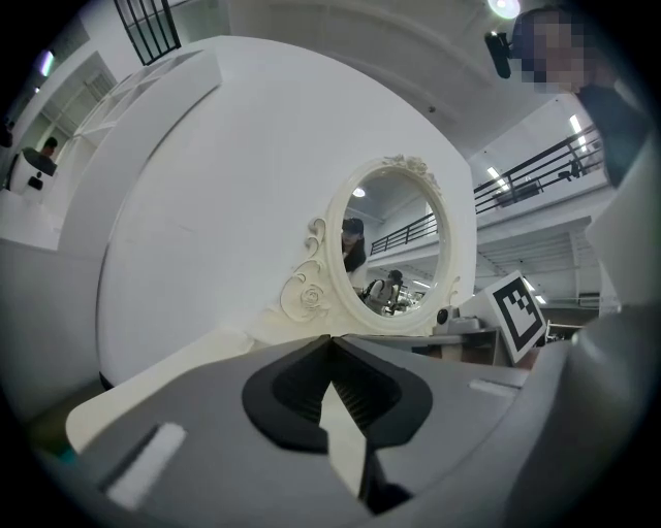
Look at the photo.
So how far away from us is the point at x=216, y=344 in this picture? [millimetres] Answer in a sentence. From the viewpoint of this photo, the point at x=216, y=344 is 346 mm away.
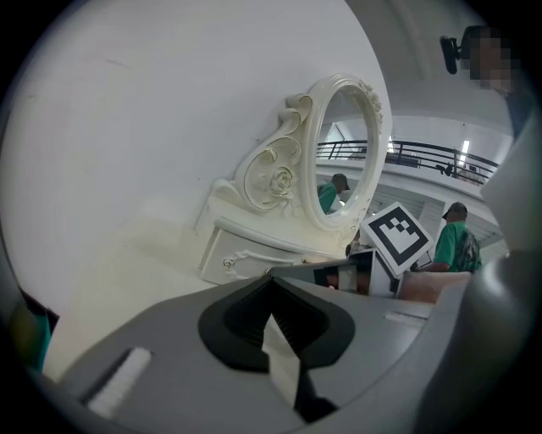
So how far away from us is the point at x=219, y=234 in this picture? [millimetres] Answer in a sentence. From the viewpoint of this photo, the point at x=219, y=234 is 146 mm away.
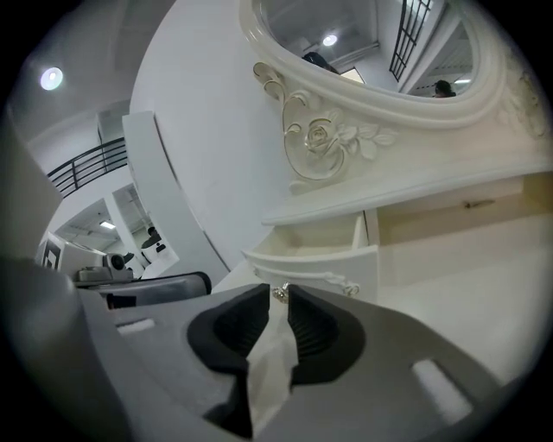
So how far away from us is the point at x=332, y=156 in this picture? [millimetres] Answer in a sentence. From the viewpoint of this photo, the point at x=332, y=156 is 223 mm away.
